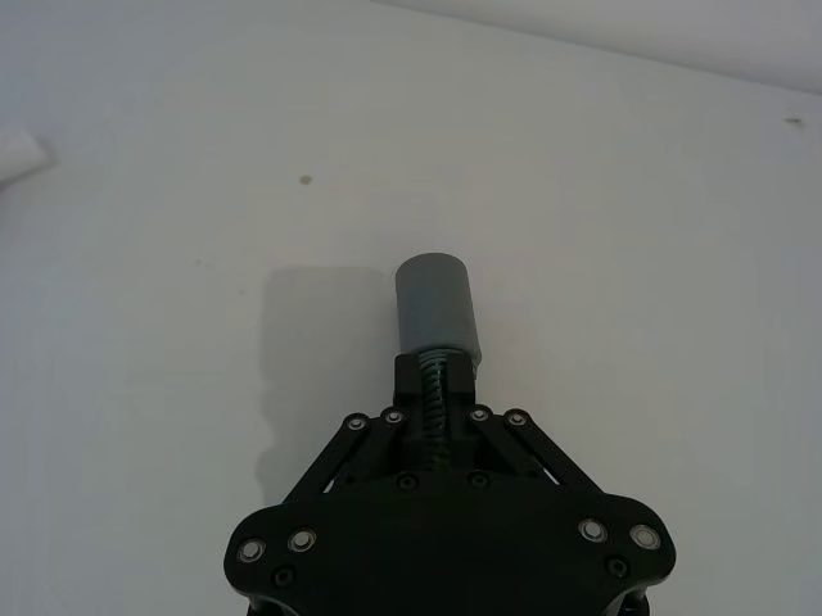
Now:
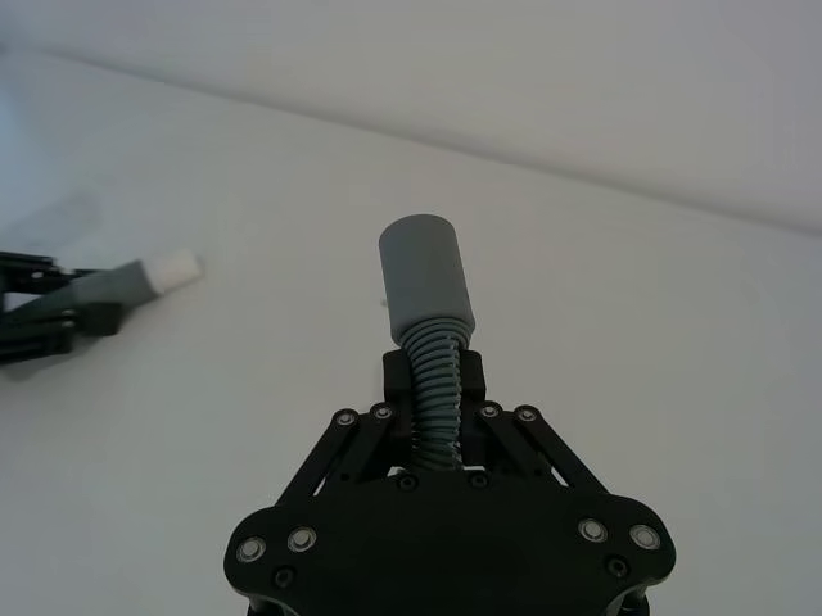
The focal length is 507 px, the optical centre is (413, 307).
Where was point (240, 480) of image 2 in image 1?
[149, 410]
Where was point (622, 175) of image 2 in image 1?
[559, 25]
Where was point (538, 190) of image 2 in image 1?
[470, 42]
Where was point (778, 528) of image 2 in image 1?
[752, 380]
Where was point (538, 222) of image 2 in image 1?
[475, 79]
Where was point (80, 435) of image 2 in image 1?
out of view
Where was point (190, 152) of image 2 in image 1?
out of view
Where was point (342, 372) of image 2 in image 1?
[262, 266]
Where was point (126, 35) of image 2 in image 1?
out of view
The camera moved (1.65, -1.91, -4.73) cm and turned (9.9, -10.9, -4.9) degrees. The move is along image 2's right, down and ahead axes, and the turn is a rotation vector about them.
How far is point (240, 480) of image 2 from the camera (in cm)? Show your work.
In image 1: (149, 410)
Lens distortion: small
Without the rotation = (149, 410) rotated by (-9.9, 10.9, 4.9) degrees = (242, 475)
Disparity in y = 475 - 480 = -5 px, too small to triangulate
Depth by eye ~ 25.2 cm
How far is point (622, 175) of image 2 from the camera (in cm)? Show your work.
In image 1: (559, 25)
Lens distortion: small
Without the rotation = (559, 25) rotated by (-9.9, 10.9, 4.9) degrees = (675, 131)
Disparity in x = 675 - 622 = 53 px
Pixels from centre = 675 - 413 = 262 px
Depth = (focal length * move right - pixels from centre * move ahead) / disparity = (507 * 1.65 - 262 * (-4.73)) / 53 = (836.55 - (-1239.26)) / 53 = 2075.81 / 53 = 39.2 cm
